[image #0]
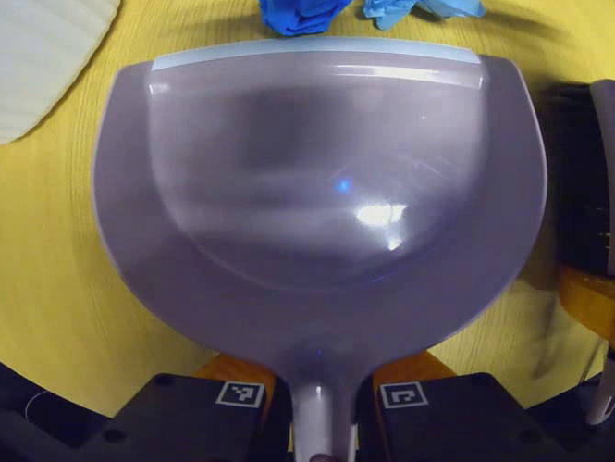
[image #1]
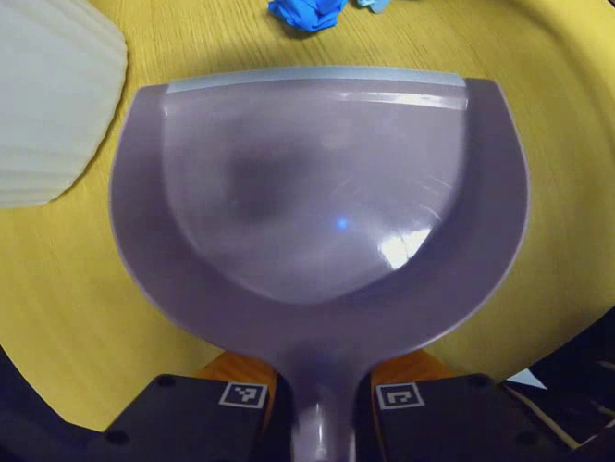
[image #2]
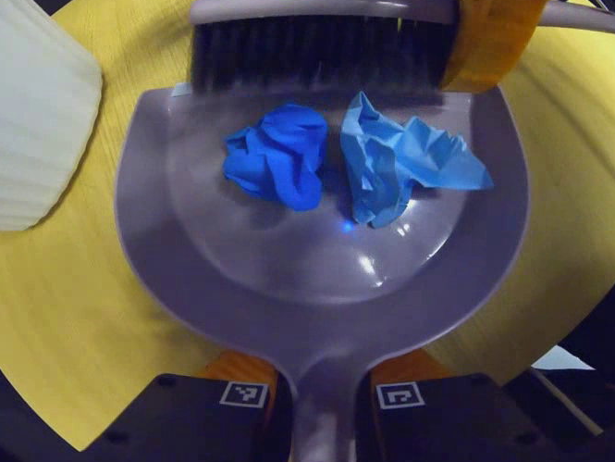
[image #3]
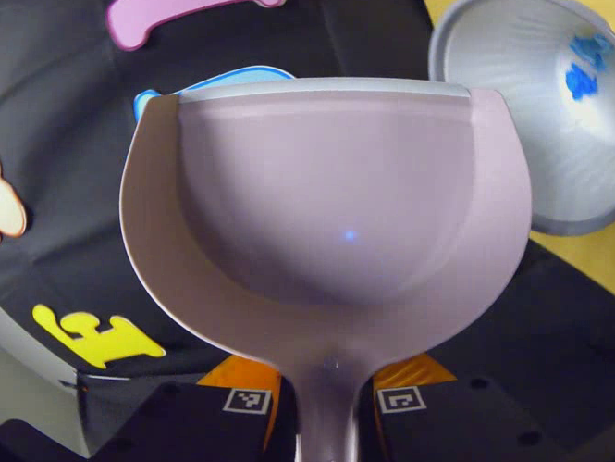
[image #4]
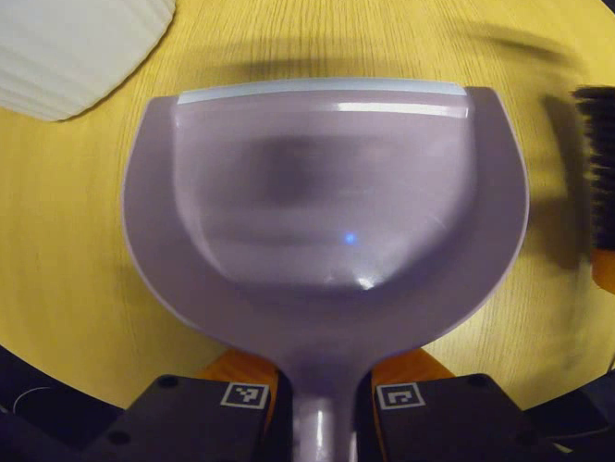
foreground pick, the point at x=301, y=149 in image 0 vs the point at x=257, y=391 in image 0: the point at x=257, y=391 in image 0
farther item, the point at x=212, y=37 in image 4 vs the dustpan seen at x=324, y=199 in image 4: the point at x=212, y=37 in image 4
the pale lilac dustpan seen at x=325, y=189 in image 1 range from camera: 16 cm
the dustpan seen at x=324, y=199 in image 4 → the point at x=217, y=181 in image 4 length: 6 cm
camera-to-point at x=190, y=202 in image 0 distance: 16 cm
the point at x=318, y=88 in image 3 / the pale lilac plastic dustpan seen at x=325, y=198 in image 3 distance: 7 cm
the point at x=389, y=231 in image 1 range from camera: 15 cm
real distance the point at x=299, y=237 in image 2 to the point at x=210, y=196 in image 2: 5 cm
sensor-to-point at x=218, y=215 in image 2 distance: 16 cm
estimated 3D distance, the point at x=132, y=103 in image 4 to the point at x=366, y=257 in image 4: 21 cm
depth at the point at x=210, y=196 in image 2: 16 cm
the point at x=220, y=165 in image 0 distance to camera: 15 cm
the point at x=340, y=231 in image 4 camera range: 15 cm
